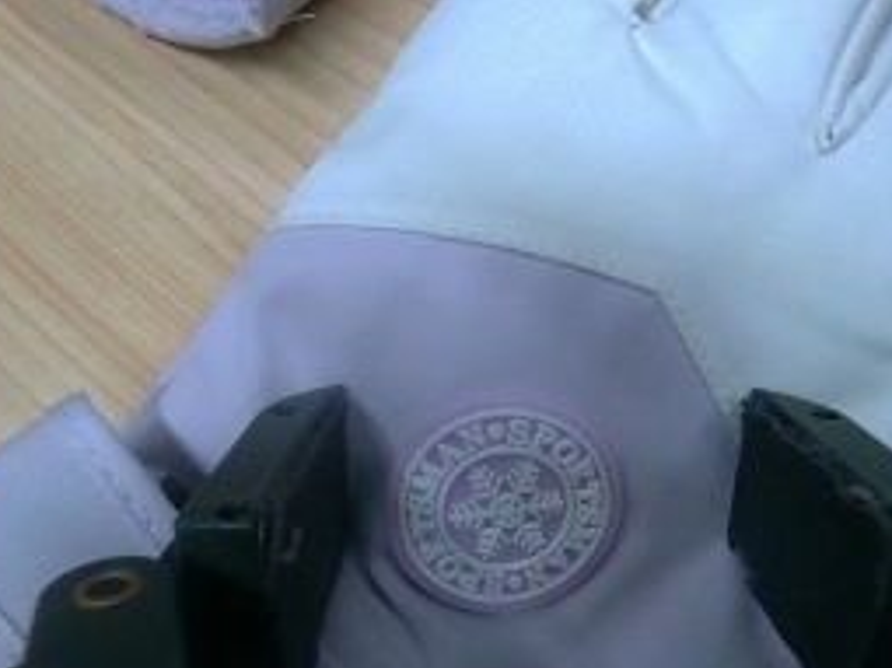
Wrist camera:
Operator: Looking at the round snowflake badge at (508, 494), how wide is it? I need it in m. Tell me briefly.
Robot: About 0.025 m, judging by the image.
